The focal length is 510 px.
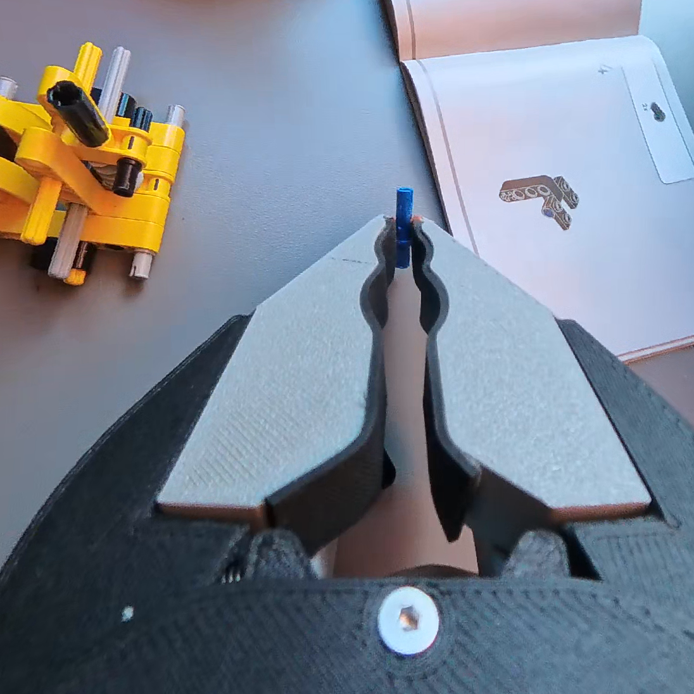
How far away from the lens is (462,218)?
0.160m

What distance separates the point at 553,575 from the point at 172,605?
4.0 cm

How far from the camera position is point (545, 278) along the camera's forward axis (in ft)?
0.521

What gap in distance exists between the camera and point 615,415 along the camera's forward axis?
7.5 cm

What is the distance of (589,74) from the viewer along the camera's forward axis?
0.170 meters

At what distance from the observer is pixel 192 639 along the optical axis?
0.055m

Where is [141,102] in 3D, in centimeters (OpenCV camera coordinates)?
(-6.5, -8.0, 16.2)

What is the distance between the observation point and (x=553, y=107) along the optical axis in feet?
0.548

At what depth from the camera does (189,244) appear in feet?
0.514

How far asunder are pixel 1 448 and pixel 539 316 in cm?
13.7

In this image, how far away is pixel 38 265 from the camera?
0.488 feet

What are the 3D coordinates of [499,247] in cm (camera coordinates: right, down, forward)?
(5.1, -3.4, 15.9)

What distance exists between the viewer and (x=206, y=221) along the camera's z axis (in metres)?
0.158

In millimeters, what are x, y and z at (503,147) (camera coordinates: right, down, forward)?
(55, -70, 164)
